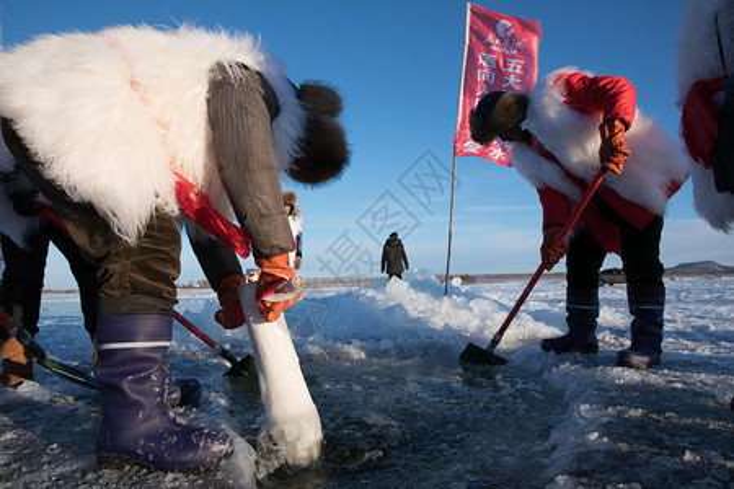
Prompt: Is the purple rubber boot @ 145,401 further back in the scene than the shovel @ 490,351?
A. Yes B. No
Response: B

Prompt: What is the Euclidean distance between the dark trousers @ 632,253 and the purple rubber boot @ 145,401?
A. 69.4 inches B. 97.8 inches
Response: A

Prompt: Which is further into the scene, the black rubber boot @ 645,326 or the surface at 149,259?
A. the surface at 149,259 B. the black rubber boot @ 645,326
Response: B

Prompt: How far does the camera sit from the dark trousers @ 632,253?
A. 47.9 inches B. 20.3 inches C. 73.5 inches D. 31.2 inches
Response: C

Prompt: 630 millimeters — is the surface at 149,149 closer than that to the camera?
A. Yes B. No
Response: B

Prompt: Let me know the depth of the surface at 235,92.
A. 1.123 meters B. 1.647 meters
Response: A

